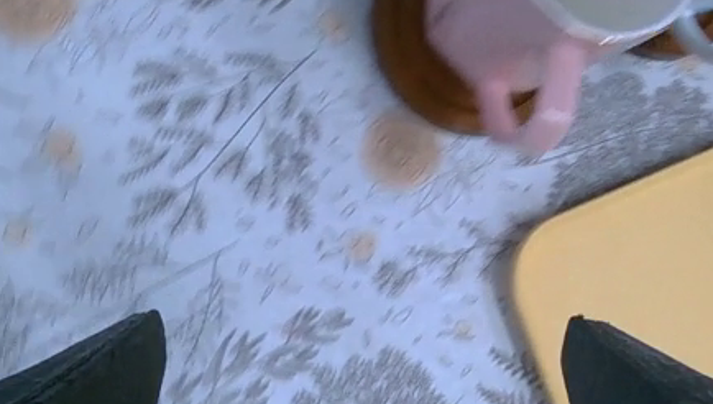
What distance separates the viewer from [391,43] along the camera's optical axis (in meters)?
0.35

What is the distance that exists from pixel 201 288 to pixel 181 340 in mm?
25

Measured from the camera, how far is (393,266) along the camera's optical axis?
0.34 m

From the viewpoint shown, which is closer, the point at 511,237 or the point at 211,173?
the point at 211,173

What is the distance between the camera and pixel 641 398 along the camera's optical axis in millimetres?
104

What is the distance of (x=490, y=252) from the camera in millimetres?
358

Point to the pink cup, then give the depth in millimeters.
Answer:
[480,12], 282 millimeters

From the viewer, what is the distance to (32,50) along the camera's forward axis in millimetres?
315

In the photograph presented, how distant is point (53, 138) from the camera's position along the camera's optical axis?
0.31 m

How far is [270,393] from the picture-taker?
32.3 cm

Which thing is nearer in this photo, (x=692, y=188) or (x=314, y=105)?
(x=314, y=105)

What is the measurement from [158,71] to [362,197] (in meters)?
0.11

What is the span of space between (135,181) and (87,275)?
46 millimetres

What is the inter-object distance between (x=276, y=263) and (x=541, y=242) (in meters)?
0.14

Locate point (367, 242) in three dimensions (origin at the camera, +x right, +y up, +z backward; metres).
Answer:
(0.005, -0.020, -0.343)

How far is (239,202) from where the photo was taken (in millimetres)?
329

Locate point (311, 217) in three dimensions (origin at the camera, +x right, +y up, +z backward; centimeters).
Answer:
(-2.1, -0.8, -33.7)

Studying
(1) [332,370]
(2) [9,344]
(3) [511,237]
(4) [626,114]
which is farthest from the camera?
(4) [626,114]
